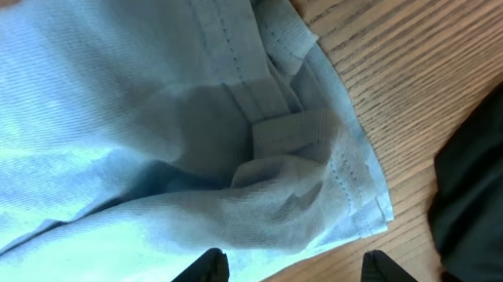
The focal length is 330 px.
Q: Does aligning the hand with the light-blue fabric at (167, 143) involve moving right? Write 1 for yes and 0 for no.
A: 0
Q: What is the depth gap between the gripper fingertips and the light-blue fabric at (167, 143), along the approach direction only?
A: ~3.2 cm
